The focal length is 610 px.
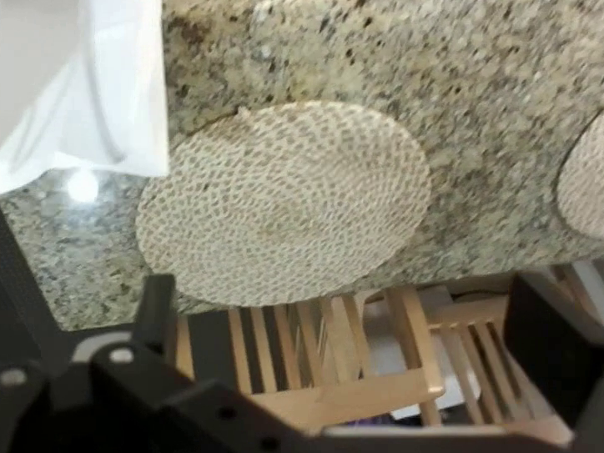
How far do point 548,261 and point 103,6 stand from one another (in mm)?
800

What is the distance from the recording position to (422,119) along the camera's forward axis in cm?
69.4

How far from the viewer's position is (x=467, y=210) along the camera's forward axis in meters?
0.83

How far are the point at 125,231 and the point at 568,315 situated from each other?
638 mm

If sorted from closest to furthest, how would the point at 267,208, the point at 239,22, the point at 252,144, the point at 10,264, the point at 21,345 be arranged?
the point at 239,22 → the point at 252,144 → the point at 267,208 → the point at 10,264 → the point at 21,345

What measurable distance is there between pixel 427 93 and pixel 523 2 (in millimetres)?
119

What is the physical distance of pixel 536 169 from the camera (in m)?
0.80

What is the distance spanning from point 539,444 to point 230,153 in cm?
58.6

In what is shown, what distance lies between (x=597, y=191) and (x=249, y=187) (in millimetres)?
472

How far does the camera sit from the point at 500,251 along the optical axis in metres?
0.92

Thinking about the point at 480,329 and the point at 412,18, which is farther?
the point at 480,329

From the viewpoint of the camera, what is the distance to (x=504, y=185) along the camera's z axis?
810 mm

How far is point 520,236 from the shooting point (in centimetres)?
90.2

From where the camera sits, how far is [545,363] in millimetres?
149

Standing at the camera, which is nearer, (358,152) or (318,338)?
(358,152)

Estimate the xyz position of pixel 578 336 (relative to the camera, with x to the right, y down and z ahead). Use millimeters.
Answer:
(57, 23, 135)

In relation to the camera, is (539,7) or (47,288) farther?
(47,288)

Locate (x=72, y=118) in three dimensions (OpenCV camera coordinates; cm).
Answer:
(-14.1, -6.7, 36.6)

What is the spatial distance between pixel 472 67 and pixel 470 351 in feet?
3.06

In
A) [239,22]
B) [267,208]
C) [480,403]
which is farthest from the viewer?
[480,403]

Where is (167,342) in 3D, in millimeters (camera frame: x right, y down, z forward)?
(-28, 25, 126)

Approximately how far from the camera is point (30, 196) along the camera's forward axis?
2.093 feet

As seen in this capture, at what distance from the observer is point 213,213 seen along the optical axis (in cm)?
72.6
